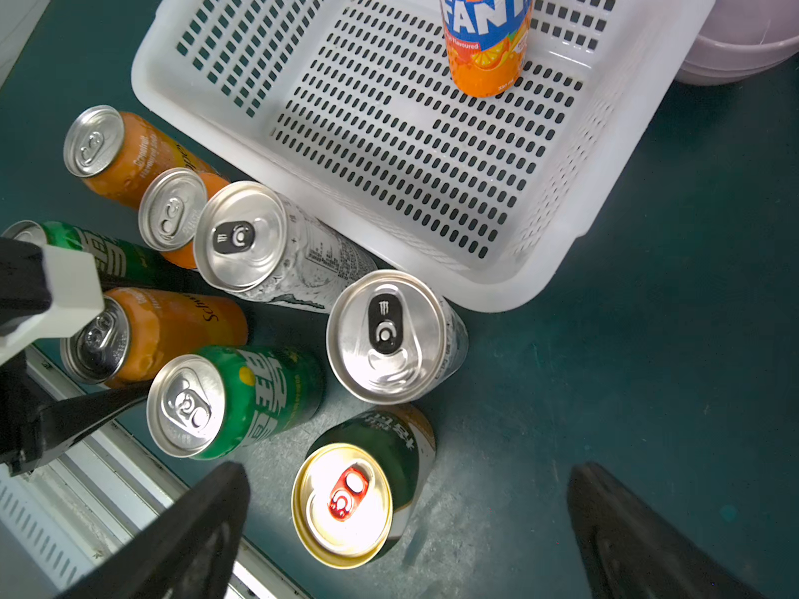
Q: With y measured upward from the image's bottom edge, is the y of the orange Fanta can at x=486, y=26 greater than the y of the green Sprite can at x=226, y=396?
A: yes
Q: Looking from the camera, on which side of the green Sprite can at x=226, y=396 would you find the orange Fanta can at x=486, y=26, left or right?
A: right
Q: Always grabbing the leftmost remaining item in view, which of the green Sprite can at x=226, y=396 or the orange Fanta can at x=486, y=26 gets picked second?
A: the orange Fanta can
